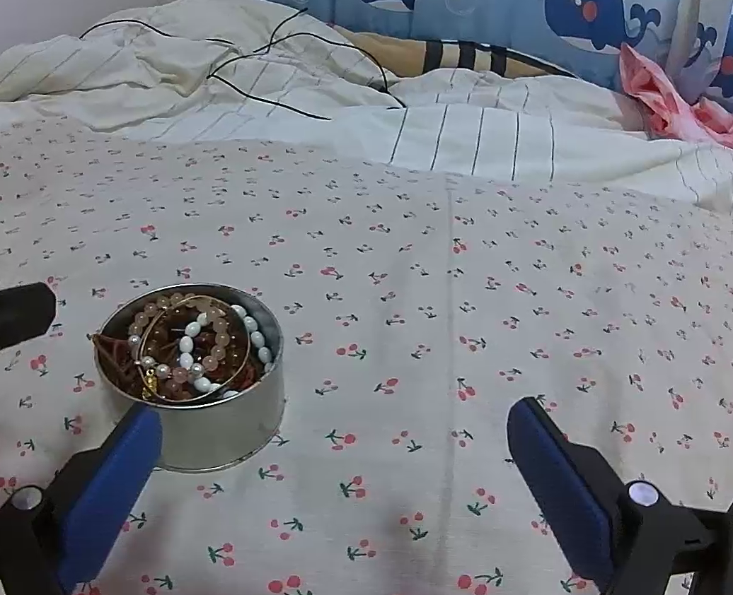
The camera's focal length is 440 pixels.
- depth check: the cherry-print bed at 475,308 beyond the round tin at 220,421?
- yes
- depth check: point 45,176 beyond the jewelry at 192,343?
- yes
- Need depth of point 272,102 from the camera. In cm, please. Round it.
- 67 cm or so.
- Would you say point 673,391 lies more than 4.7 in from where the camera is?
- yes
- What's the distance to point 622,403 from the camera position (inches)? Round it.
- Estimated at 8 in.
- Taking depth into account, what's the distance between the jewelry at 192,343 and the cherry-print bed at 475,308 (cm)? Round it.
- About 19 cm.
